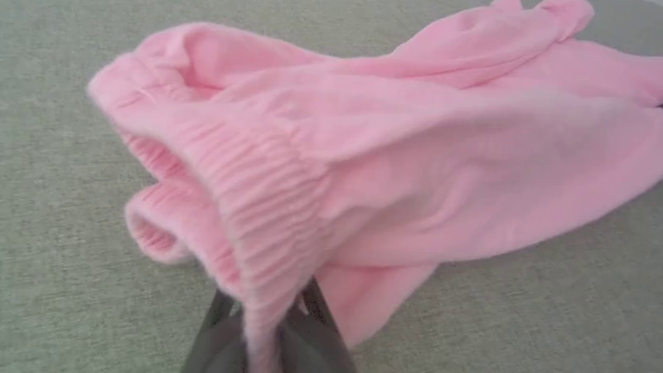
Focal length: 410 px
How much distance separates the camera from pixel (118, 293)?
Approximately 123 mm.
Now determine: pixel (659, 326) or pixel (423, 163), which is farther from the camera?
Pixel (659, 326) sits farther back.
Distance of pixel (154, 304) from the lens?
That's 125 mm.
